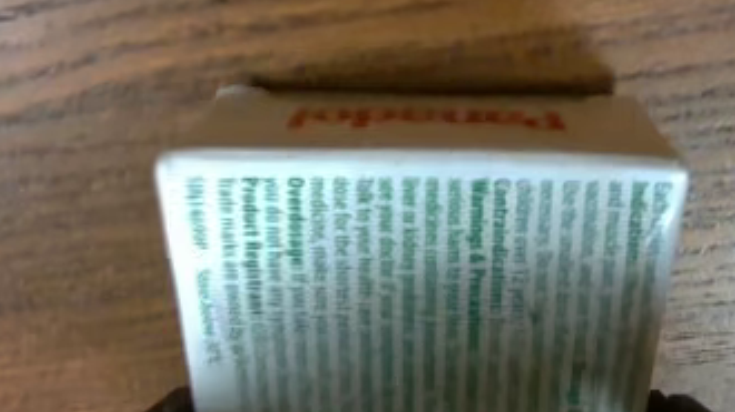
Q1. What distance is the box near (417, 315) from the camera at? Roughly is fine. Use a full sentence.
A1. Relative to the camera, the box near (417, 315) sits at a depth of 73 millimeters.

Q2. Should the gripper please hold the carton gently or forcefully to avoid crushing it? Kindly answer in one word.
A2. Gently

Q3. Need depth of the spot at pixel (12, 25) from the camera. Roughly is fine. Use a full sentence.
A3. The distance from the camera to the spot at pixel (12, 25) comes out to 91 millimeters.

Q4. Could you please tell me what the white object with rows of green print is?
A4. It is a small box of Panadol, a medicine.

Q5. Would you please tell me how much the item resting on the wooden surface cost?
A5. I'm sorry, but I can't tell its price from the photo.

